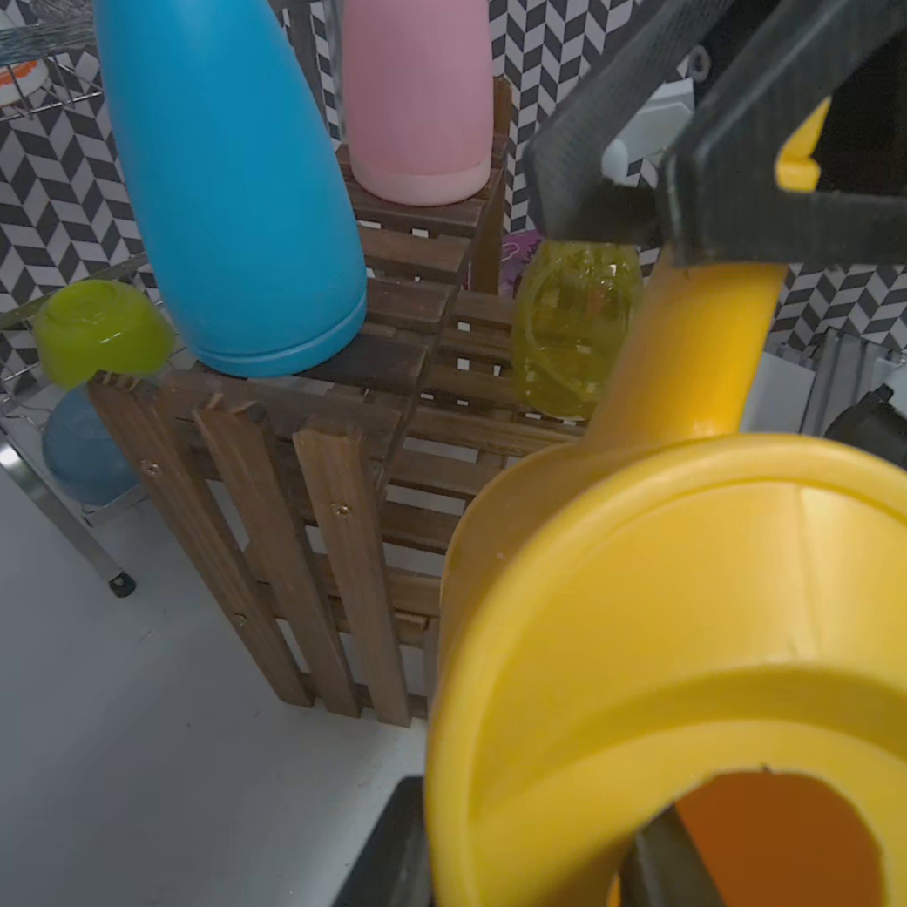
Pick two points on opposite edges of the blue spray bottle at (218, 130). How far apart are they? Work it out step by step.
Actual span: about 6.9 cm
Opposite edges: (120, 161), (314, 101)
Span in the image = sqrt((314 - 120)^2 + (161 - 101)^2) = 203 px
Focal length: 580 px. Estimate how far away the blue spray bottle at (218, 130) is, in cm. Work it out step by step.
Depth = focal length * actual span / span in the image = 580 * 6.9 / 203 = 19.7 cm
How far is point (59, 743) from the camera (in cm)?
40.3
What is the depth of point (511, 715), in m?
0.073
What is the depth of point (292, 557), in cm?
26.7
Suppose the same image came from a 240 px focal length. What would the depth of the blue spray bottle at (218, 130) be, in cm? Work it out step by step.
Depth = focal length * actual span / span in the image = 240 * 6.9 / 203 = 8.2 cm
